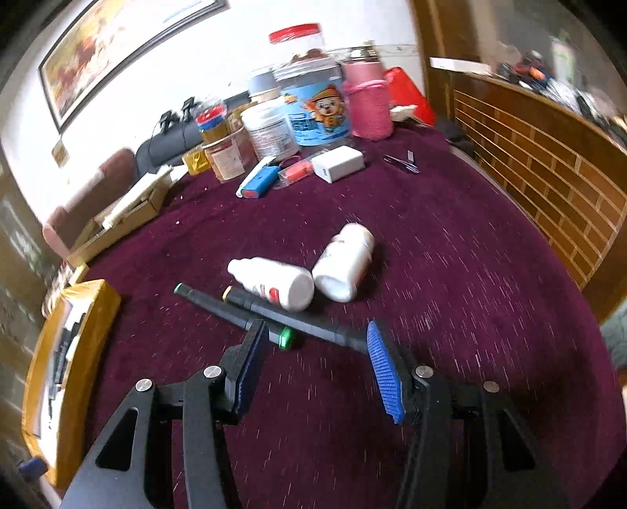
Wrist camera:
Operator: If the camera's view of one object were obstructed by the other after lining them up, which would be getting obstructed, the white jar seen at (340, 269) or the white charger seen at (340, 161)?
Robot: the white charger
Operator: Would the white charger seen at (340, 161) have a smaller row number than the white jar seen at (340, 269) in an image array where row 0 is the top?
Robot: yes
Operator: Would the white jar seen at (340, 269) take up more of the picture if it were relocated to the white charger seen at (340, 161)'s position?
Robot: no
